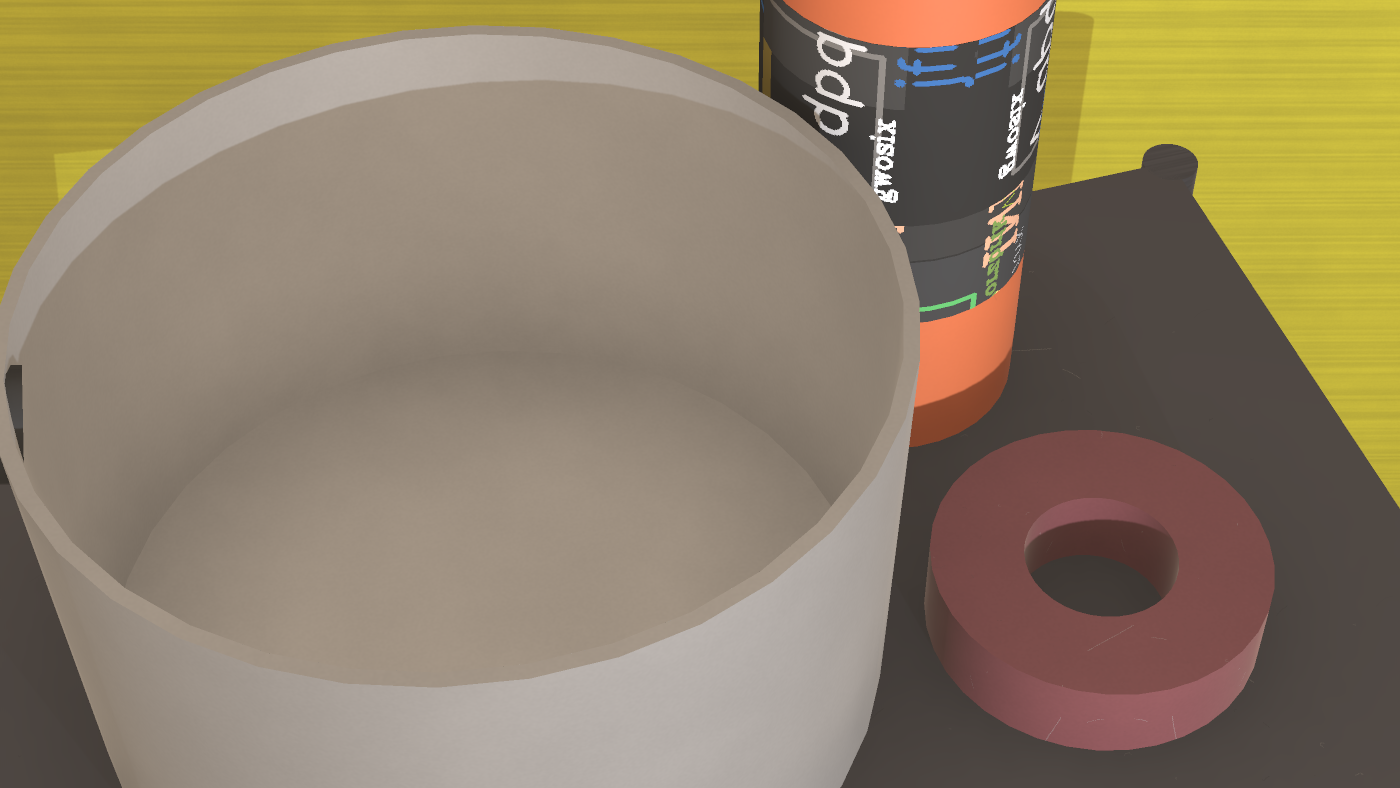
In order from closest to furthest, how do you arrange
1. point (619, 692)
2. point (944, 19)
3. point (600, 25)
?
point (619, 692), point (944, 19), point (600, 25)

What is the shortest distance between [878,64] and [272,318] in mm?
151

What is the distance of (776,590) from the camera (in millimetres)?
406

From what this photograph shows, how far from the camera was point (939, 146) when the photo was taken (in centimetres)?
48.6

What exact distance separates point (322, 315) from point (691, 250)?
8.5 cm

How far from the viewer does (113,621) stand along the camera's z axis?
0.41 m

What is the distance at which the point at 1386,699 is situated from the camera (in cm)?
50.3

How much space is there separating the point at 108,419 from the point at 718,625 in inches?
6.40

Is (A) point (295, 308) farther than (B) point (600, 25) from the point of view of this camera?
No

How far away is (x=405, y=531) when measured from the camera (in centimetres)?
53.0

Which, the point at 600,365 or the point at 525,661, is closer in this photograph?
the point at 525,661

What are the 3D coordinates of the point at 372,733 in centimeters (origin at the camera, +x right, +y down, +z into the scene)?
(-5.4, 5.6, 39.9)

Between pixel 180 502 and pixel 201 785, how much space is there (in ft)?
0.38

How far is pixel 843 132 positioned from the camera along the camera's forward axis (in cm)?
48.7

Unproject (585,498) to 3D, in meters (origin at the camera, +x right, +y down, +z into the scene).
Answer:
(-0.025, 0.023, 0.536)

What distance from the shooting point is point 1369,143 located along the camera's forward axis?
0.97m

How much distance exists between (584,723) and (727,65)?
564 millimetres

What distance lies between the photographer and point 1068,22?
922 millimetres

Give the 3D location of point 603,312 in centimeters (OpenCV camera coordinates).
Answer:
(-2.2, -1.9, 55.4)

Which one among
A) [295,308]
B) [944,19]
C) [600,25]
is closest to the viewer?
[944,19]

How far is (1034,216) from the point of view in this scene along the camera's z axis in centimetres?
60.4

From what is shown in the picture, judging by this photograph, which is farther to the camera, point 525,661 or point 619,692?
point 525,661

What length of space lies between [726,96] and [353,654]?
0.14 metres
